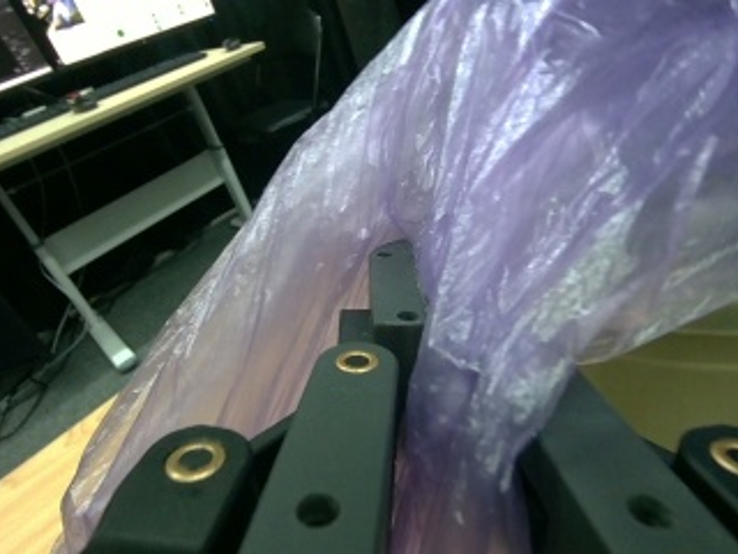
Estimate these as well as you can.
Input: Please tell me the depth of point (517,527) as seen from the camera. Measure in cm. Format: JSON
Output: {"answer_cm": 6.7}
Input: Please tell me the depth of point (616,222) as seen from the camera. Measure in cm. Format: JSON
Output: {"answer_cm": 7.6}
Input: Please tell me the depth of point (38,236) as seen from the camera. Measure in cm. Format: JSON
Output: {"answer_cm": 166.5}
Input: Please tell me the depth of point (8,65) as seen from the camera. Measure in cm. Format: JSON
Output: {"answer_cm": 152.3}
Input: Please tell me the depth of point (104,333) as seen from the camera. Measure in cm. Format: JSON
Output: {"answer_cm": 175.6}
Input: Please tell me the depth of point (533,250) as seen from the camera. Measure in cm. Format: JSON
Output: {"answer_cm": 7.8}
